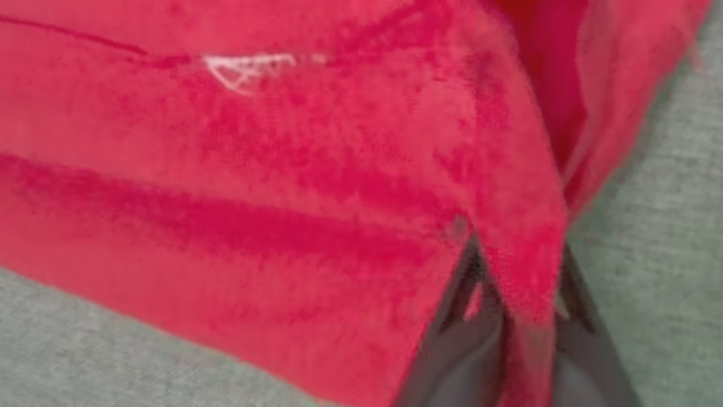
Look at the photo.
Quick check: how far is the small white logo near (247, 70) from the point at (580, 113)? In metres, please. 0.065
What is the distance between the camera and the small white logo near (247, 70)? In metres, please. 0.123
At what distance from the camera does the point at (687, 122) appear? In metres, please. 0.091
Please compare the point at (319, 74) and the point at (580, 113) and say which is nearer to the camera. point at (580, 113)
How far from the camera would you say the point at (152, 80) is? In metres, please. 0.133
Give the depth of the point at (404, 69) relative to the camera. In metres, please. 0.110
